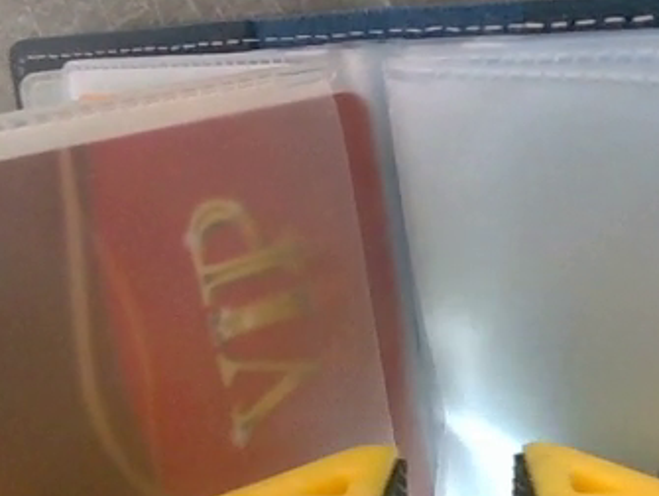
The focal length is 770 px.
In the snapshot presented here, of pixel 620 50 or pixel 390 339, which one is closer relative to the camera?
pixel 620 50

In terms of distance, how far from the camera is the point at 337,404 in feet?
0.328

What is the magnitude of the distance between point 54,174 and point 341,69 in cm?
3.9

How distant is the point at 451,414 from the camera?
0.339 ft

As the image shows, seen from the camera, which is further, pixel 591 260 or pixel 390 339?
pixel 390 339

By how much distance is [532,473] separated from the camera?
82mm

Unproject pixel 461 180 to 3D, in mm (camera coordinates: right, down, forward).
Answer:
(16, -8, 92)

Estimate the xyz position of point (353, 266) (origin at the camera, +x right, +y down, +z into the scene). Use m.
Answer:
(0.003, 0.002, 0.099)

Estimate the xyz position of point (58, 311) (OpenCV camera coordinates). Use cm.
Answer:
(-2.6, 0.6, 8.1)

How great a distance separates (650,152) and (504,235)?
0.82 inches

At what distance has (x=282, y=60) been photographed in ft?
0.354

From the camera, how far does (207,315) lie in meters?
0.089

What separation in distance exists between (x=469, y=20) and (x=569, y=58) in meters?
0.015

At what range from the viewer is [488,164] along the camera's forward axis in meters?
0.089

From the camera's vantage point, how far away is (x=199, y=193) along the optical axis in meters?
0.086

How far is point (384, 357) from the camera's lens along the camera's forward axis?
10.3 cm

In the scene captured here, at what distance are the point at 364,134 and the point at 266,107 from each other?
14 mm

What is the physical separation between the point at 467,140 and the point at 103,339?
0.149 feet

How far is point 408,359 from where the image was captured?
105 millimetres
